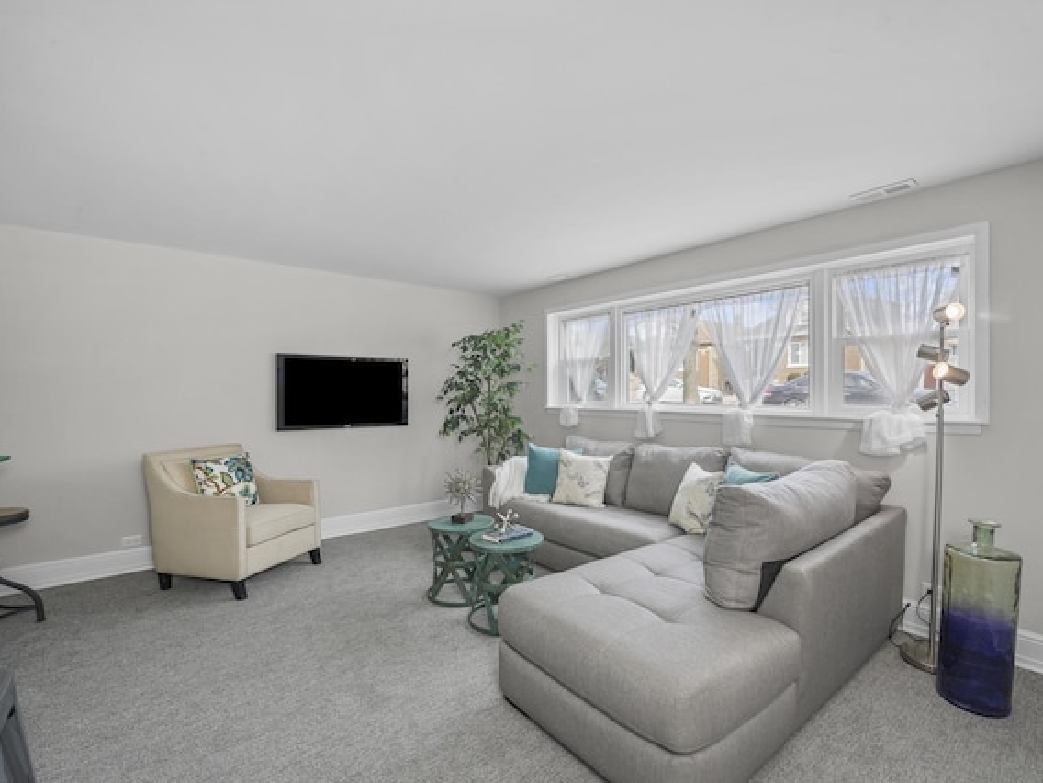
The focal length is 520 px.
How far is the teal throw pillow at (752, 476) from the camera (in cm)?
316.4
